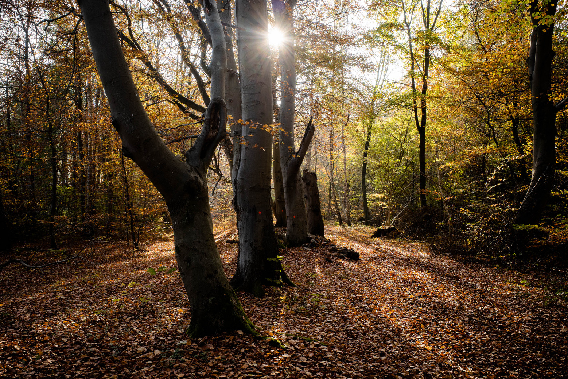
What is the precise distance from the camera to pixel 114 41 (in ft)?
9.00

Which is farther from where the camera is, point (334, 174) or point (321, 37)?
point (334, 174)

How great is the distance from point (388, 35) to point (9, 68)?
52.0 feet

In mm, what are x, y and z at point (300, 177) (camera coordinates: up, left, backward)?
(429, -575, -9220)

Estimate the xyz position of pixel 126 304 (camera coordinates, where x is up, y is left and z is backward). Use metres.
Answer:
(-1.87, 2.57, -4.40)

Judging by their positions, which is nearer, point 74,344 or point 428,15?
point 74,344

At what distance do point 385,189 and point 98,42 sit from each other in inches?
669

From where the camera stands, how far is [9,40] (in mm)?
7712

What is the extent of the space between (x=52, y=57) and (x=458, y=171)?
14.0 m

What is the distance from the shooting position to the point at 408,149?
16.2 meters

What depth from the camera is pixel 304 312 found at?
172 inches

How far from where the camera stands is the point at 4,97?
11.9m

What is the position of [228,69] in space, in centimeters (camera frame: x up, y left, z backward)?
(257, 119, -572)

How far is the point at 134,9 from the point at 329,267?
8574mm

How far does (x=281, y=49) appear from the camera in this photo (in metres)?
8.79

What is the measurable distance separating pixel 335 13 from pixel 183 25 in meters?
6.47

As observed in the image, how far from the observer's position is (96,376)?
2.53 meters

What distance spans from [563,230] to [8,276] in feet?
45.2

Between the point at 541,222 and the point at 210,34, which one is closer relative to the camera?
the point at 210,34

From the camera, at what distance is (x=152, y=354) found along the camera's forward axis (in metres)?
2.96

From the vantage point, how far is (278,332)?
3.55m

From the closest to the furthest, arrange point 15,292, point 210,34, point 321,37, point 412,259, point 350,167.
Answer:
point 210,34 < point 15,292 < point 412,259 < point 321,37 < point 350,167

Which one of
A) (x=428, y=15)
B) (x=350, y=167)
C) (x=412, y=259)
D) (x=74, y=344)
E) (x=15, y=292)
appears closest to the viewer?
(x=74, y=344)
